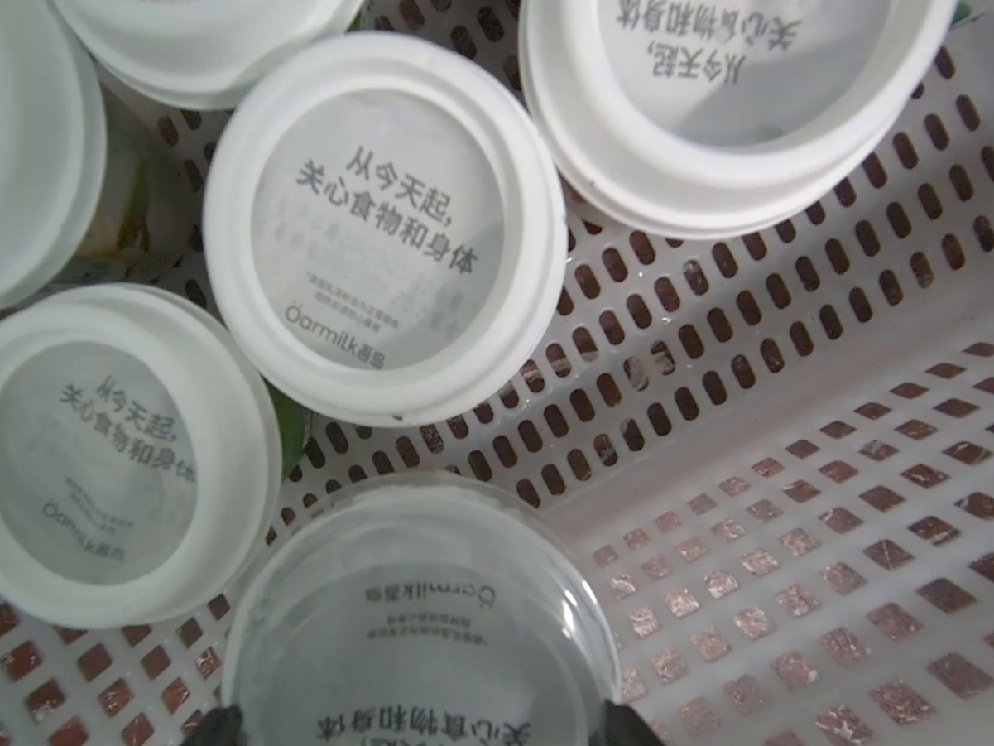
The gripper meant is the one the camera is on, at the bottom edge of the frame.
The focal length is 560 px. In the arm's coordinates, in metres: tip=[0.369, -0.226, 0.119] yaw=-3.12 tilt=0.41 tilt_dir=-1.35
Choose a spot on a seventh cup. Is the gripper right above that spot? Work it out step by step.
Seventh cup: pixel (424, 674)
Going straight down, the gripper lands at: (417, 728)
Error right in the image ≈ 0.001 m
Error up in the image ≈ 0.012 m
Image right, in the arm's axes = (cos(yaw), sin(yaw)) = (cos(-3.12), sin(-3.12)) = (-1.000, -0.022)
Image up, in the arm's axes = (-sin(yaw), cos(yaw)) = (0.022, -1.000)
Move = error right · image right + error up · image up = 0.001 · (-1.000, -0.022) + 0.012 · (0.022, -1.000) = (-0.001, -0.012) m
New position = tip + move = (0.369, -0.226) + (-0.001, -0.012) = (0.368, -0.238) m
Length of the move = √((-0.001)² + (-0.012)²) = 0.012 m
Lined up (within 0.02 m)? 0.012 < 0.02, so yes
